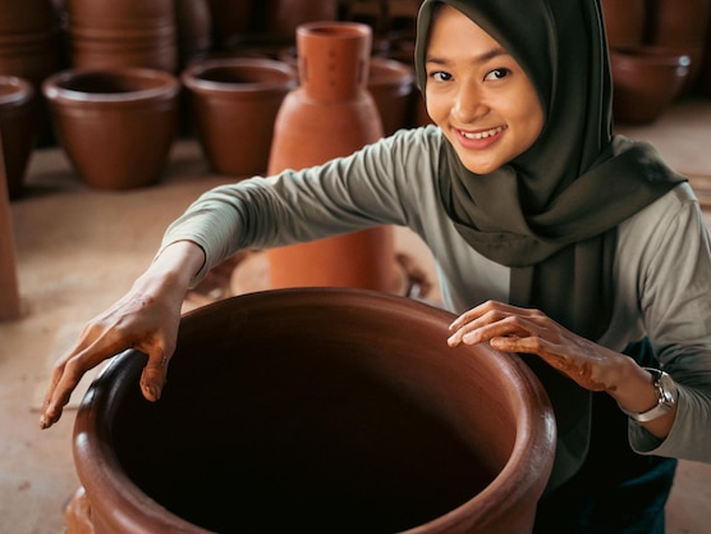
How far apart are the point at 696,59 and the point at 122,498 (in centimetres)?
517

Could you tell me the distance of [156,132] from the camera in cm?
356

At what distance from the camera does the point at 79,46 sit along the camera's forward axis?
3885mm

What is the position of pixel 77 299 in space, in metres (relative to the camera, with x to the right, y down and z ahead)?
(-0.94, 0.11, 2.69)

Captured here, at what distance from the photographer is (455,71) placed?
1169mm

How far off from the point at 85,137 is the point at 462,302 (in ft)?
8.16

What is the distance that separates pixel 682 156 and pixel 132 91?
284 cm

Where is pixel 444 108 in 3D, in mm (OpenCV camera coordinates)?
(135, -241, 1208)

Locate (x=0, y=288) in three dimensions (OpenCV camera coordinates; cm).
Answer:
(-112, 7, 251)

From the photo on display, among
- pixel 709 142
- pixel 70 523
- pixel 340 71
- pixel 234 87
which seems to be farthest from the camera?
pixel 709 142

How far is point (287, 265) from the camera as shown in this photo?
2409mm

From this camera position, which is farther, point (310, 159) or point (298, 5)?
point (298, 5)

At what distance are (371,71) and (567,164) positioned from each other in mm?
2788

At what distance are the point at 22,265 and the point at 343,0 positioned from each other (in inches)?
110

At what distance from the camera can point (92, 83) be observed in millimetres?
3819

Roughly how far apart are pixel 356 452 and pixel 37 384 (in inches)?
51.0

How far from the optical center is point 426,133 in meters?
1.47

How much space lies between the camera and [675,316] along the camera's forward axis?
3.95 feet

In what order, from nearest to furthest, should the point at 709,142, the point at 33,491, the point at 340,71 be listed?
the point at 33,491, the point at 340,71, the point at 709,142

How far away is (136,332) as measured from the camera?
3.30 feet

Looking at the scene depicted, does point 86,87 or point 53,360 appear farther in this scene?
point 86,87

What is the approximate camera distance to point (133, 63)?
153 inches

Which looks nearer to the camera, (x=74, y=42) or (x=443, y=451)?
(x=443, y=451)
